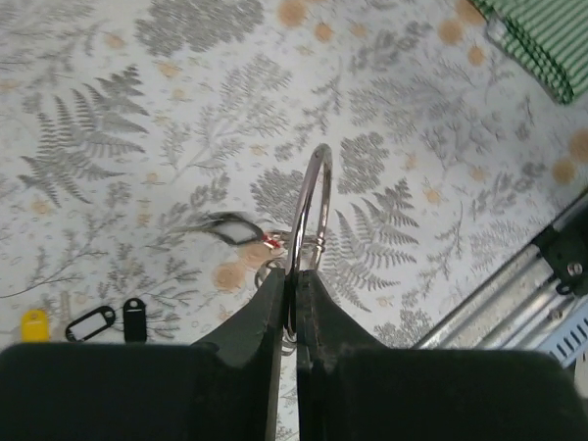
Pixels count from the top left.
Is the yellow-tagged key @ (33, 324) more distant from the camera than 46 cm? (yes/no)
no
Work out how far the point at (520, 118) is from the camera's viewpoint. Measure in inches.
around 17 in
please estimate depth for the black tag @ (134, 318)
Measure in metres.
around 0.36 m
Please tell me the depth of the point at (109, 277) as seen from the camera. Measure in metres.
around 0.37 m
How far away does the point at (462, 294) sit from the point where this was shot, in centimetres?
around 40 cm
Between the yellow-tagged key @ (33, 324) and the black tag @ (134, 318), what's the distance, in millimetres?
around 91 mm
